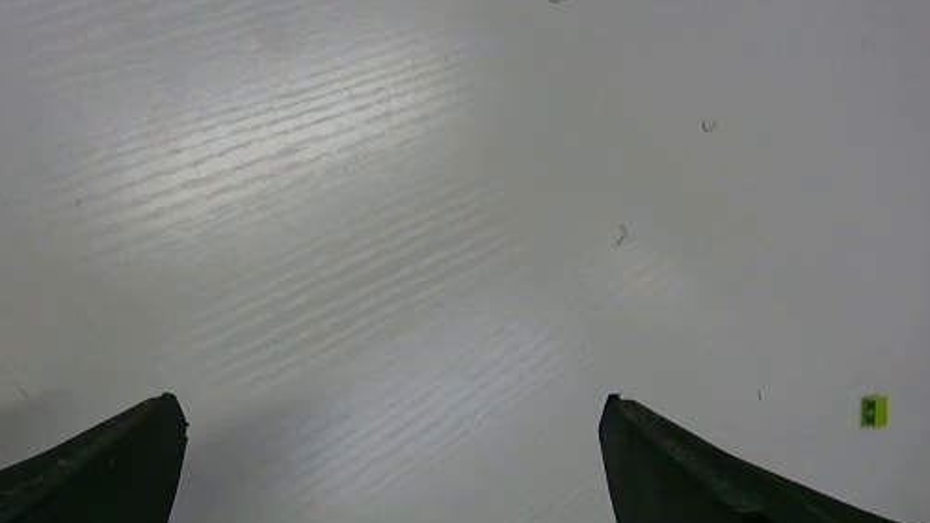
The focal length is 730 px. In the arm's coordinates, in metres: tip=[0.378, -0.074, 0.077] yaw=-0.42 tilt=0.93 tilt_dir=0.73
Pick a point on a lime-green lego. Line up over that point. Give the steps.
Lime-green lego: at (875, 408)
Where the gripper would land: (278, 381)
Gap right in the image ≈ 0.323 m
Gap up in the image ≈ -0.036 m
Image right, in the arm's axes = (cos(yaw), sin(yaw)) = (cos(-0.42), sin(-0.42)) = (0.913, -0.408)
Image up, in the arm's axes = (-sin(yaw), cos(yaw)) = (0.408, 0.913)
Move = gap right × image right + gap up × image up = 0.323 × (0.913, -0.408) + (-0.036) × (0.408, 0.913) = (0.280, -0.165) m
Goal = tip + move = (0.378, -0.074) + (0.280, -0.165) = (0.658, -0.239) m
Distance to move = √(0.280² + (-0.165)²) = 0.325 m
Lined up before the move (within 0.02 m)? 0.325 ≥ 0.02, so no
